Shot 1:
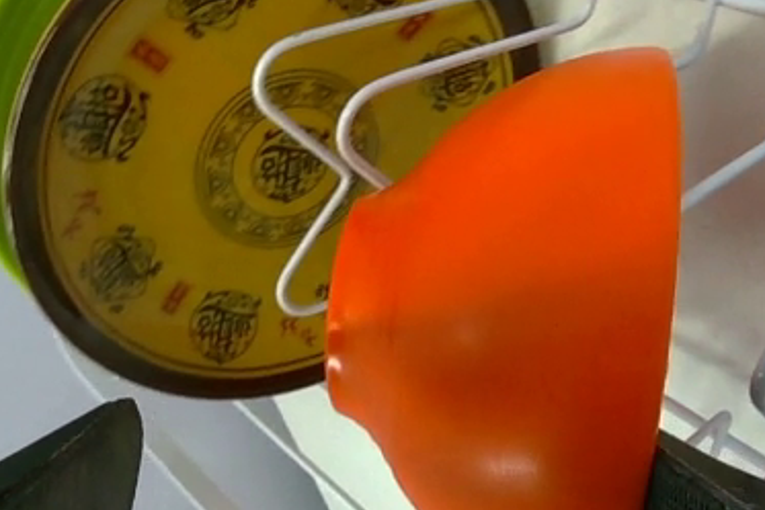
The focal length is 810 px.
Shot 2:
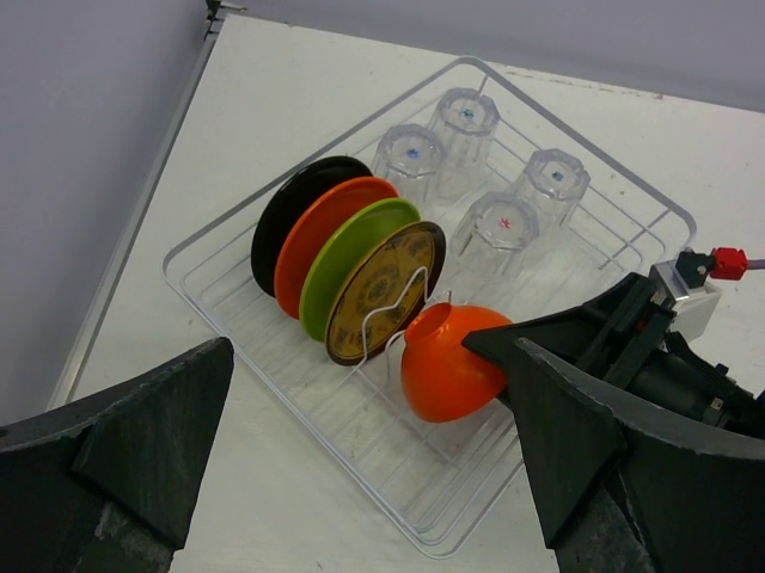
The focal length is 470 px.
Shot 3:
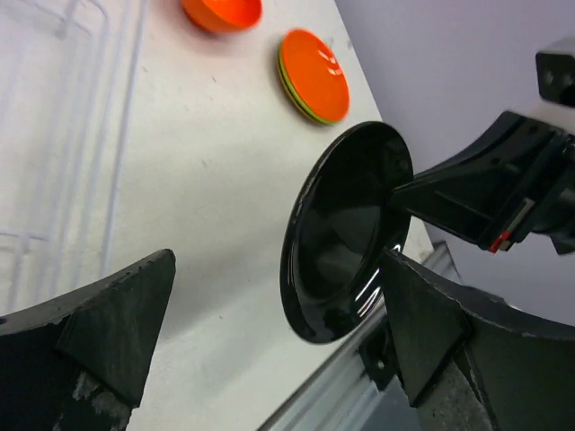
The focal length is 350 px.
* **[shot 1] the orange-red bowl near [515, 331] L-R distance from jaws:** 2.2 centimeters right
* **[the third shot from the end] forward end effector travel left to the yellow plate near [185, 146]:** 8.1 centimeters
